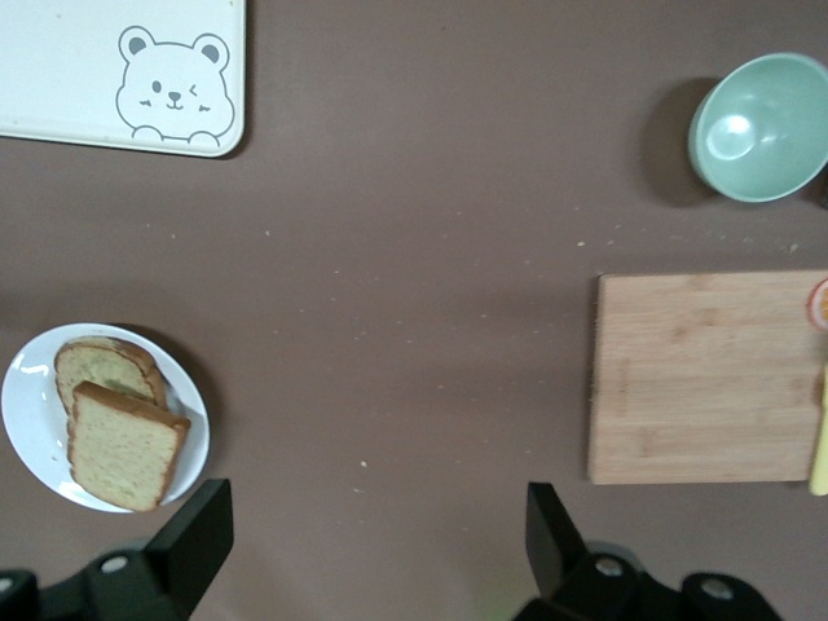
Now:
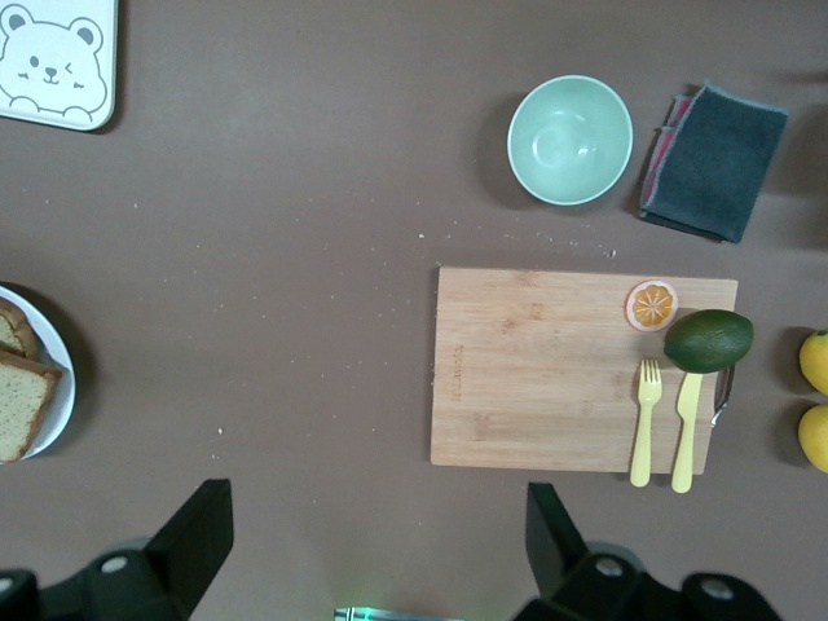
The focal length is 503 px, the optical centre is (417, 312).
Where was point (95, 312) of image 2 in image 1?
[226, 348]
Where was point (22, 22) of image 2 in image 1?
[143, 45]
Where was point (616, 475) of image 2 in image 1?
[793, 484]
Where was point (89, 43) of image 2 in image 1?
[215, 61]
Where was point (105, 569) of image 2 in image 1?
on the gripper
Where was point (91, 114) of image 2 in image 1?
[218, 138]
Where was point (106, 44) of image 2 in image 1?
[233, 61]
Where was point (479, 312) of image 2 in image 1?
[647, 322]
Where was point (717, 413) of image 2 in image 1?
out of view
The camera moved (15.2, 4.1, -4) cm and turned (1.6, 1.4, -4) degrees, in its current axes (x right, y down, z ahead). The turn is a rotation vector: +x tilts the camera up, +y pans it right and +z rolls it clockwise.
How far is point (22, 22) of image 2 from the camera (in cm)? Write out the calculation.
Same point in image 1: (143, 45)
Lens distortion: small
With the camera's turn undone = (143, 45) rotated by (-1.6, -1.4, 4) degrees = (150, 41)
Shift in x = 150 - 22 = 128 px
Pixels from centre = 150 - 417 = -267 px
Depth = (focal length * move right - pixels from centre * move ahead) / shift = (503 * 15.2 - (-267) * (-4)) / 128 = (7645.6 - 1068) / 128 = 6577.6 / 128 = 51.4 cm
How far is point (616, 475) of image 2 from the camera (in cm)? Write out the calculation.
Same point in image 1: (793, 484)
Lens distortion: small
With the camera's turn undone = (793, 484) rotated by (-1.6, -1.4, 4) degrees = (765, 522)
Shift in x = 765 - 616 = 149 px
Pixels from centre = 765 - 417 = 348 px
Depth = (focal length * move right - pixels from centre * move ahead) / shift = (503 * 15.2 - 348 * (-4)) / 149 = (7645.6 - (-1392)) / 149 = 9037.6 / 149 = 60.7 cm
